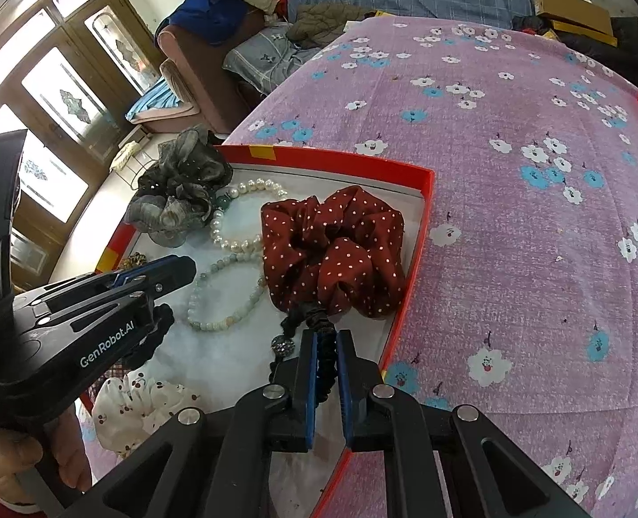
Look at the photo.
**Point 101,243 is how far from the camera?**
approximately 1777mm

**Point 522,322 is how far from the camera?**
approximately 128mm

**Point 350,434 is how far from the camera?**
approximately 62mm

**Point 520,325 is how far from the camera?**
approximately 128mm

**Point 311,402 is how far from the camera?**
approximately 74mm

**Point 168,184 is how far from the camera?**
approximately 191mm

